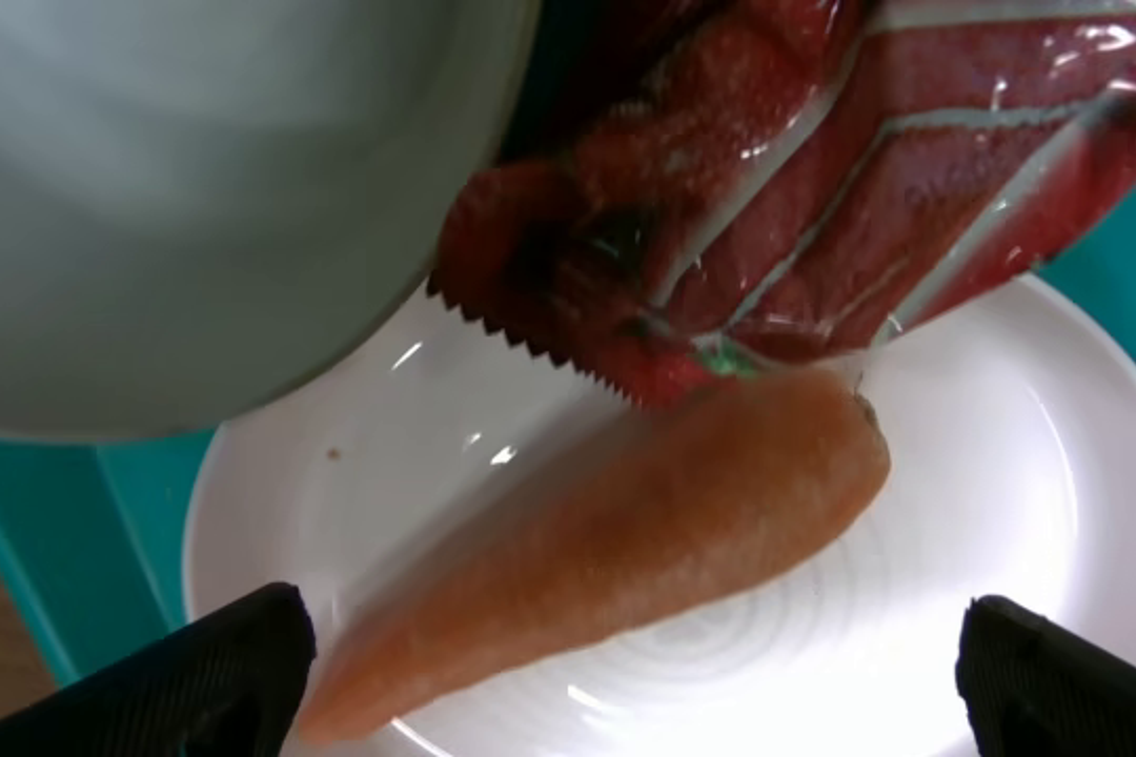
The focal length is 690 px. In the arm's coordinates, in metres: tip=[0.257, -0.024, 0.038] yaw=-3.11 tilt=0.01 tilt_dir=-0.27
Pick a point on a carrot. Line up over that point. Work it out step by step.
Carrot: pixel (722, 503)
Where the gripper would land: (633, 546)
Offset right in the image ≈ 0.013 m
Offset up in the image ≈ 0.010 m
Image right, in the arm's axes = (cos(yaw), sin(yaw)) = (cos(-3.11), sin(-3.11)) = (-1.000, -0.032)
Image up, in the arm's axes = (-sin(yaw), cos(yaw)) = (0.032, -1.000)
Move = offset right * image right + offset up * image up = 0.013 * (-1.000, -0.032) + 0.010 * (0.032, -1.000) = (-0.013, -0.010) m
New position = tip + move = (0.257, -0.024) + (-0.013, -0.010) = (0.244, -0.034) m
Distance to move = sqrt((-0.013)^2 + (-0.010)^2) = 0.016 m
Lined up before the move (within 0.02 m)? 0.016 < 0.02, so yes
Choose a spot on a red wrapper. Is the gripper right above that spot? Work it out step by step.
Red wrapper: pixel (853, 156)
Where the gripper would land: (633, 546)
Offset right in the image ≈ 0.020 m
Offset up in the image ≈ 0.063 m
Image right, in the arm's axes = (cos(yaw), sin(yaw)) = (cos(-3.11), sin(-3.11)) = (-1.000, -0.032)
Image up, in the arm's axes = (-sin(yaw), cos(yaw)) = (0.032, -1.000)
Move = offset right * image right + offset up * image up = 0.020 * (-1.000, -0.032) + 0.063 * (0.032, -1.000) = (-0.018, -0.064) m
New position = tip + move = (0.257, -0.024) + (-0.018, -0.064) = (0.239, -0.088) m
Distance to move = sqrt((-0.018)^2 + (-0.064)^2) = 0.066 m
Lined up (within 0.02 m)? 0.066 >= 0.02, so no
